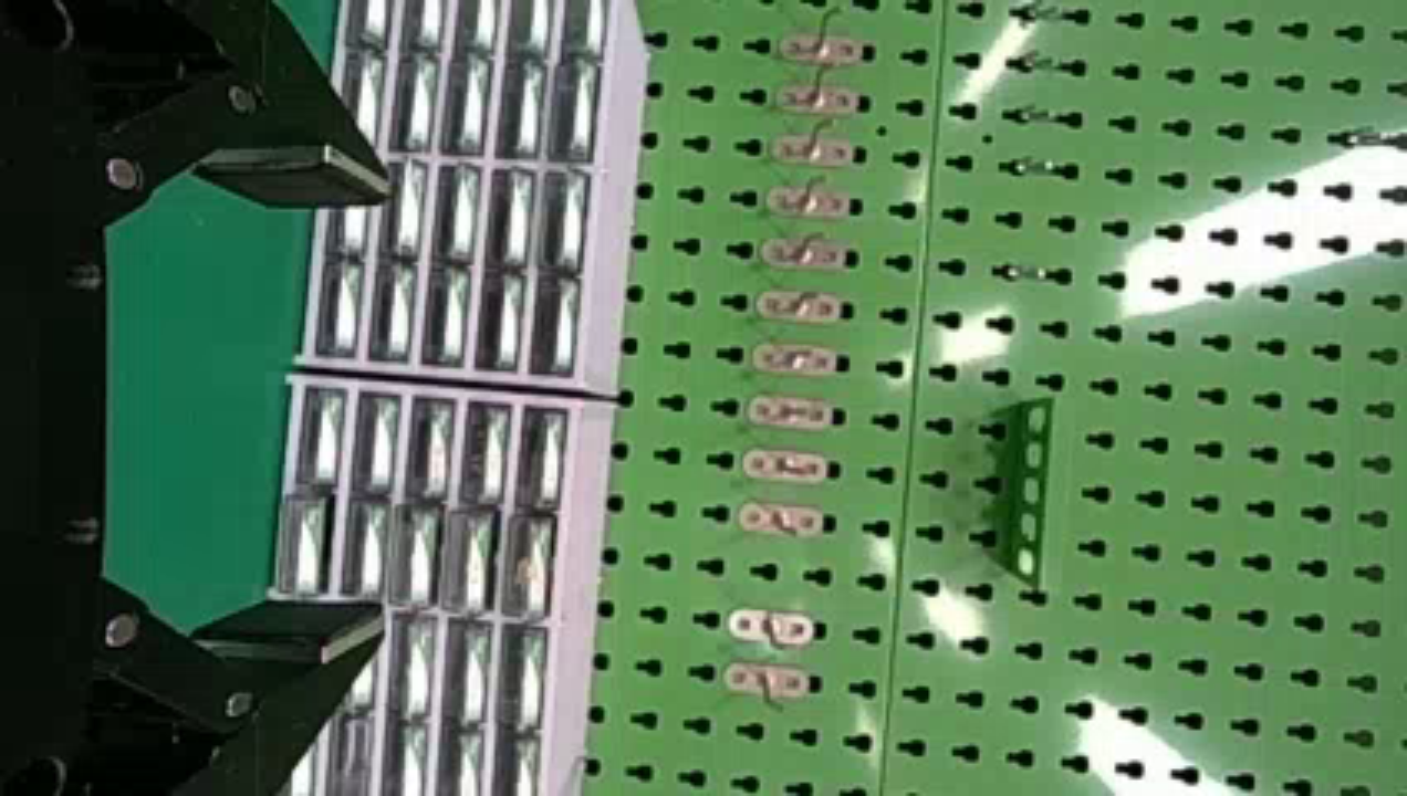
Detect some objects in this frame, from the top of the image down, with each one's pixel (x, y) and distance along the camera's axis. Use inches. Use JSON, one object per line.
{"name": "green pegboard", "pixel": [207, 283], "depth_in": 18.0}
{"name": "green pegboard", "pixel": [1083, 479], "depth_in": 25.9}

